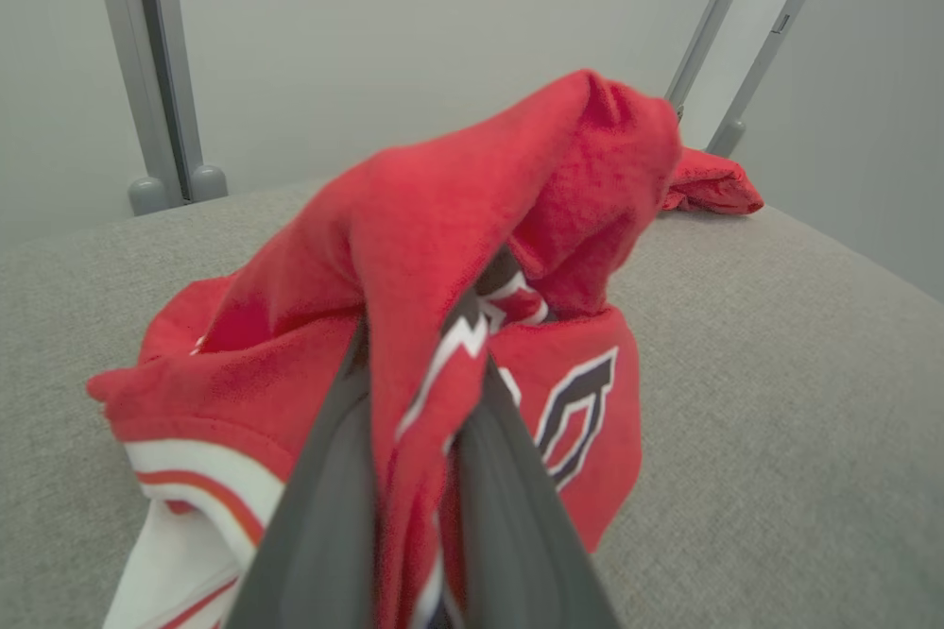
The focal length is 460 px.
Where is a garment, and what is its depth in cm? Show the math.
Position in the image: (712, 186)
Edge pixels: (713, 211), (717, 156)
Apparent size = √((717 − 713)² + (211 − 156)²) = 55 px
Real size ≈ 4.1 cm
Depth = focal length × real size ÷ apparent size = 460 × 4.1 ÷ 55 = 34.3 cm
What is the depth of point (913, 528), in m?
0.183
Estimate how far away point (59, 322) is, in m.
0.201
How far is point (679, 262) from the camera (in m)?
0.303
